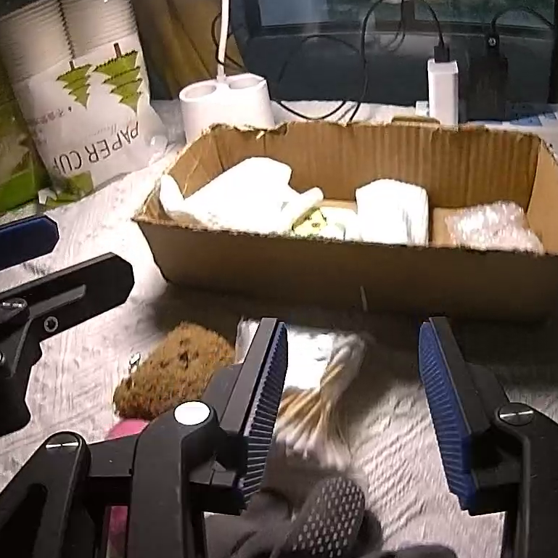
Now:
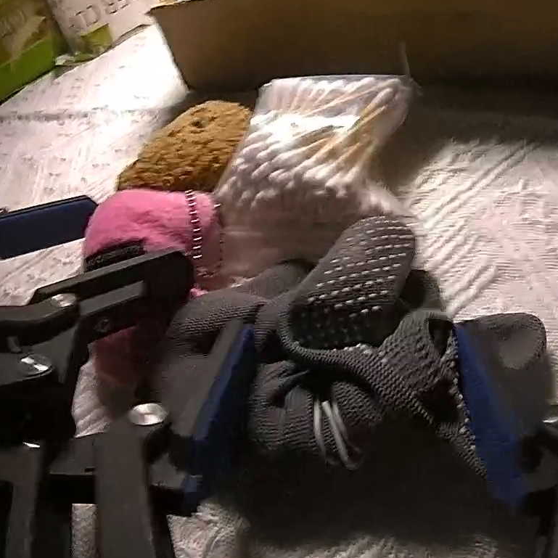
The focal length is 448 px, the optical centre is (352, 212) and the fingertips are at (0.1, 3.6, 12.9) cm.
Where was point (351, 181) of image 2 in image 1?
[313, 444]
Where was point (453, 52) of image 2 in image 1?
[406, 298]
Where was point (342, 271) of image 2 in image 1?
[316, 527]
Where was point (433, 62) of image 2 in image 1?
[388, 299]
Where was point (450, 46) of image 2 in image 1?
[404, 294]
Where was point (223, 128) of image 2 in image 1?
[206, 367]
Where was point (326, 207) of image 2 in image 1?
[294, 461]
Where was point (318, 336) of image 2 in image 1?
out of view
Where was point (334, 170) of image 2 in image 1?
[299, 432]
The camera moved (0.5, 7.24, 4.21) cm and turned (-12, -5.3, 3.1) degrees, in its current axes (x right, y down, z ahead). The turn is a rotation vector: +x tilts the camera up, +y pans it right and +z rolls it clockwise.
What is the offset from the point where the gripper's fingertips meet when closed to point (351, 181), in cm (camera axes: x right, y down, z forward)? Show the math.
Match in image 1: (313, 444)
Lens distortion: too large to triangulate
Depth by eye ≈ 14.9 cm
Right of the camera = (x − centre x) × depth / focal length = (351 − 352) × 14.9 / 448 = 0.0 cm
Down from the camera = (y − centre y) × depth / focal length = (181 − 212) × 14.9 / 448 = -1.0 cm
Offset = (right, down, depth) − fingertips = (0.0, -1.0, 14.9) − (0.1, 3.6, 12.9) = (-0.1, -4.6, 2.0) cm
If I closed now, would that point be between the fingertips? no
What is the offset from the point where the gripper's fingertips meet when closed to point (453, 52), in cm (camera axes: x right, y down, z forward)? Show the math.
Match in image 1: (406, 298)
Lens distortion: too large to triangulate
Depth by eye ≈ 20.7 cm
Right of the camera ≈ 5.0 cm
Down from the camera ≈ -7.9 cm
Offset = (right, down, depth) − fingertips = (5.0, -7.9, 20.7) − (0.1, 3.6, 12.9) = (4.9, -11.5, 7.8) cm
If I closed now, would that point be between the fingertips? no
